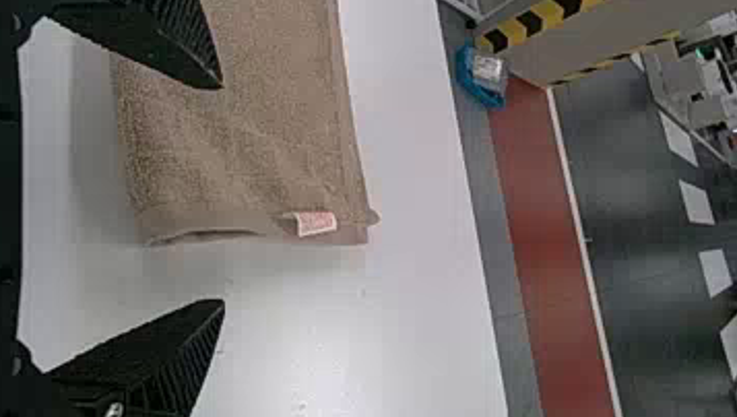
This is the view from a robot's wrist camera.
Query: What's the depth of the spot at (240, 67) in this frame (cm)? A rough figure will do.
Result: 28 cm
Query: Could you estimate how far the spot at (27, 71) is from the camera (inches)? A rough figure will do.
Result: 9 in
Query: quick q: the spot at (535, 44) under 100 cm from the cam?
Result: No
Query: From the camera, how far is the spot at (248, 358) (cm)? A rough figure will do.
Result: 26 cm
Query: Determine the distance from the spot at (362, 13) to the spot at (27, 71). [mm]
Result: 265 mm
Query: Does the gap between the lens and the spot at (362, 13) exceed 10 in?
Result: Yes
